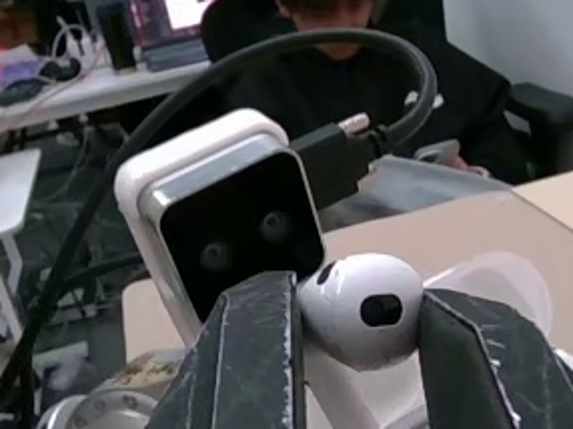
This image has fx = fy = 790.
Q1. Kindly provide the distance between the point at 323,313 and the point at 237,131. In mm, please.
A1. 107 mm

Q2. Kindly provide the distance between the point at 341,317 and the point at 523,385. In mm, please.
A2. 33 mm

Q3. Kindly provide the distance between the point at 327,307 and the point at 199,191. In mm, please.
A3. 94 mm

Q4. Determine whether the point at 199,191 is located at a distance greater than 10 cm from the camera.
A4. yes

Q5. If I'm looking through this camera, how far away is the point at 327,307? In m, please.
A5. 0.100 m

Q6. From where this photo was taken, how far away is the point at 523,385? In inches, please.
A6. 2.8 in

